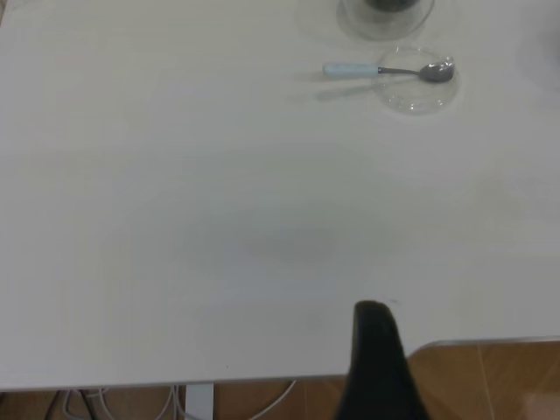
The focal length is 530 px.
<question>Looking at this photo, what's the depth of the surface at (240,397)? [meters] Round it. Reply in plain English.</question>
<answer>The camera is 1.18 meters from the surface at (240,397).</answer>
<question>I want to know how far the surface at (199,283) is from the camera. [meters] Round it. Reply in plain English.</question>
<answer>Estimated at 0.49 meters.</answer>
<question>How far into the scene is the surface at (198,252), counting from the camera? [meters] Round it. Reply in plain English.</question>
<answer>Its depth is about 0.50 meters.</answer>
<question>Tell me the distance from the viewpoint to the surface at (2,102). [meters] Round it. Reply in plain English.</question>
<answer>0.57 meters or so.</answer>
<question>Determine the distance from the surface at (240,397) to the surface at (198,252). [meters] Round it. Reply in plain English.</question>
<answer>Roughly 0.77 meters in a straight line.</answer>
